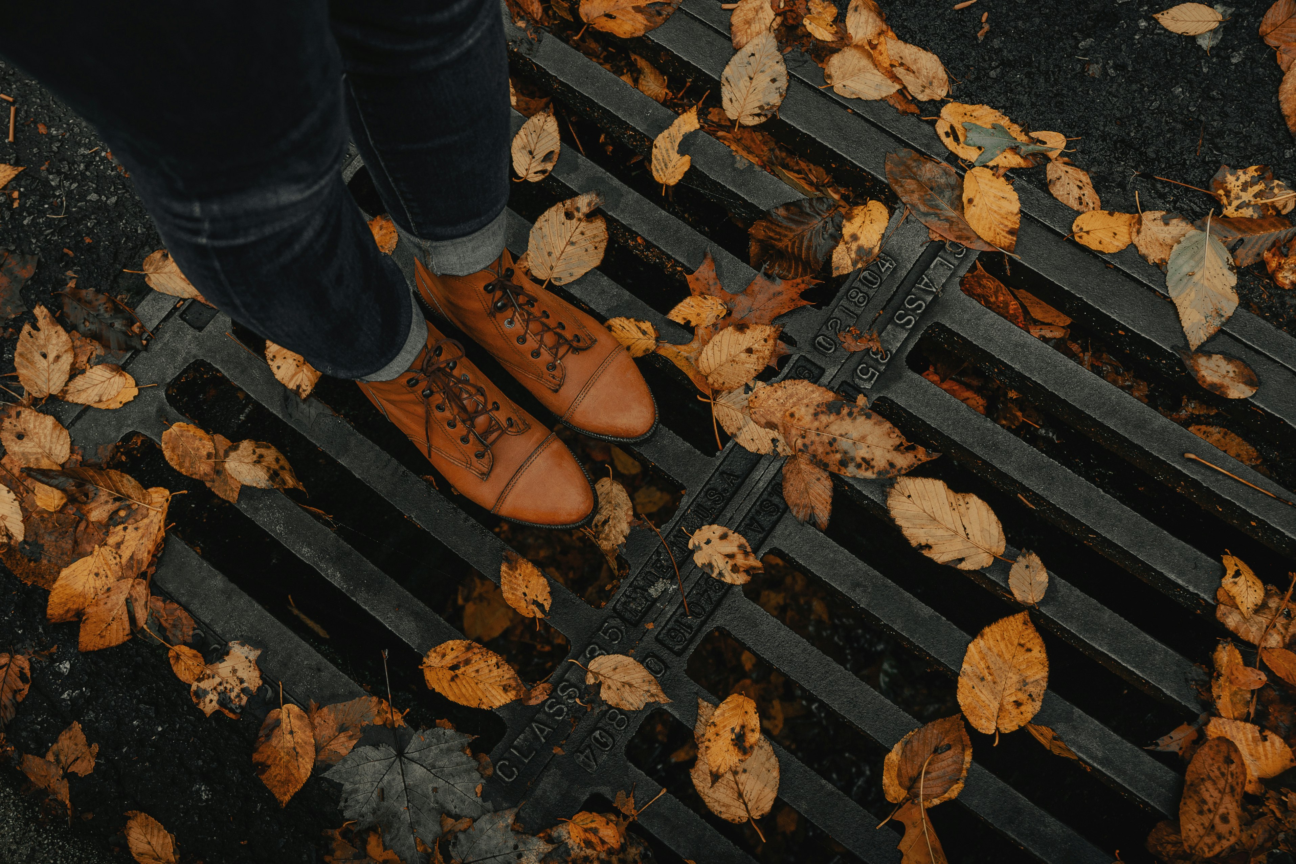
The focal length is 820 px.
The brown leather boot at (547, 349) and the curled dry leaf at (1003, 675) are 456 millimetres apart.
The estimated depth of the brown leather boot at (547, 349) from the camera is 689 millimetres.
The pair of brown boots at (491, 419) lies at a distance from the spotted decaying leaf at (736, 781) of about 354 millimetres.
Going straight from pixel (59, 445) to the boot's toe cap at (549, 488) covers 424 millimetres.
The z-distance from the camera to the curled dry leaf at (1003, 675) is 655 millimetres.
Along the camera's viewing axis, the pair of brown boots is 683 millimetres out.
